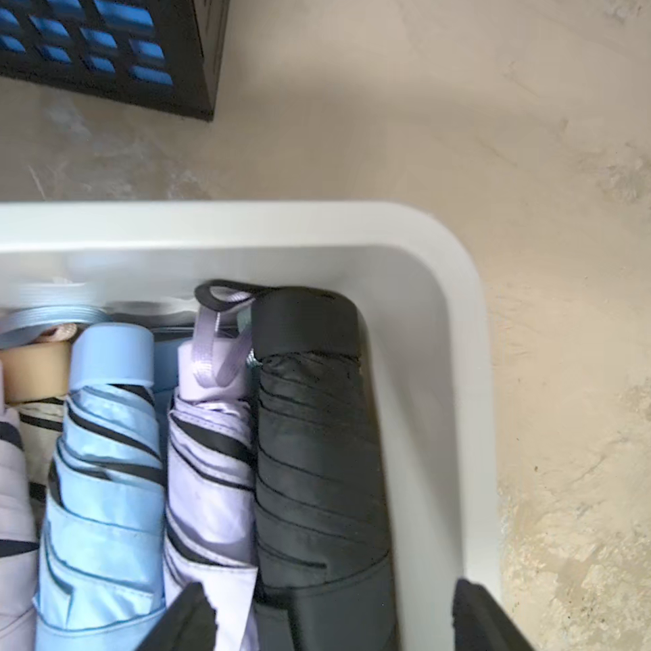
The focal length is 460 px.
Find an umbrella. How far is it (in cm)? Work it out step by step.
Position in the image: (103, 529)
Edge pixels: (41, 539), (162, 547)
Size in pixels = √((162 - 41)² + (547 - 539)²) = 121 px
Actual size ≈ 4.4 cm
Distance = focal length · actual size / size in pixels = 460 · 4.4 / 121 = 16.7 cm
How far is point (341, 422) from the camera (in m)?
0.178
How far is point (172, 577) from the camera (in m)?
0.166
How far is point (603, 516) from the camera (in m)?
0.304
